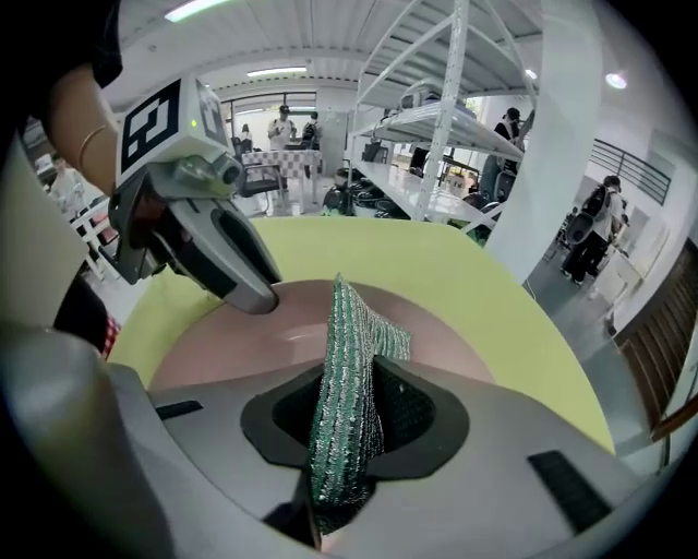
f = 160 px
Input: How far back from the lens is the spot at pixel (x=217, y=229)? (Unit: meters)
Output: roughly 0.092 m
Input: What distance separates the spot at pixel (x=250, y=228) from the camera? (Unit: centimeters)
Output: roughly 14.2 cm
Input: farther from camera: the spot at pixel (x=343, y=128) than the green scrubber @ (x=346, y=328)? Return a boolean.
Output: true
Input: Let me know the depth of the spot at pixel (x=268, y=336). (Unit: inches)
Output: roughly 5.0 in
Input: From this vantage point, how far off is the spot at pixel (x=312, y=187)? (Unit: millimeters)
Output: roughly 2322 mm
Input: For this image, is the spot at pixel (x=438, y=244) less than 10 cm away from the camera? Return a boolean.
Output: false
